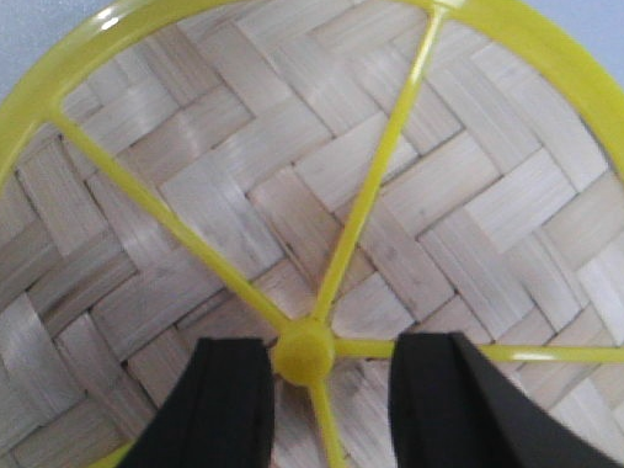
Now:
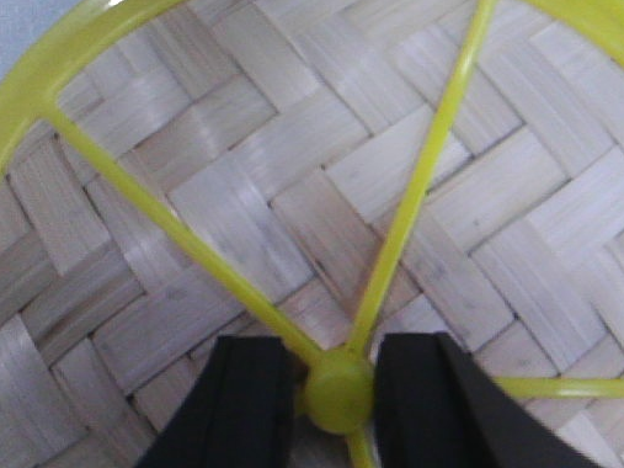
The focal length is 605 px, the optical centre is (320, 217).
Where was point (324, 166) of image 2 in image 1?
[294, 163]
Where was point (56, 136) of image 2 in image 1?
[60, 137]
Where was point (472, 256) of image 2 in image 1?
[418, 240]
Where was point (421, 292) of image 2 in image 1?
[376, 270]
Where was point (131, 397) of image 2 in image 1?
[125, 363]
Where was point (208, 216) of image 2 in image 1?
[193, 205]
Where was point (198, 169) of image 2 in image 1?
[185, 165]
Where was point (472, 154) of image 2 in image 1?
[419, 154]
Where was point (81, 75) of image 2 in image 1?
[83, 84]
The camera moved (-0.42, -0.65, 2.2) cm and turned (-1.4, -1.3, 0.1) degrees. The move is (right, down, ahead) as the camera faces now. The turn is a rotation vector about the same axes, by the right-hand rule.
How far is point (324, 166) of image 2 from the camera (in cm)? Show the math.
Same point in image 1: (294, 163)
Lens distortion: small
With the camera's turn undone = (294, 163) rotated by (1.4, 1.3, -0.1) degrees = (308, 148)
Disparity in y = 148 - 166 = -18 px
Pixels from centre = 148 - 217 = -69 px
Depth = (focal length × move down - pixels from centre × move ahead) / disparity = (605 × (-0.65) - (-69) × 2.2) / (-18) = (-393.25 - (-151.8)) / (-18) = -241.45 / (-18) = 13.4 cm
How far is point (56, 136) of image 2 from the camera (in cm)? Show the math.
Same point in image 1: (60, 137)
Lens distortion: small
With the camera's turn undone = (60, 137) rotated by (1.4, 1.3, -0.1) degrees = (75, 123)
Disparity in x = 75 - 56 = 19 px
Pixels from centre = 75 - 320 = -245 px
Depth = (focal length × move right - pixels from centre × move ahead) / disparity = (605 × (-0.42) - (-245) × 2.2) / 19 = (-254.1 - (-539)) / 19 = 284.9 / 19 = 15.0 cm
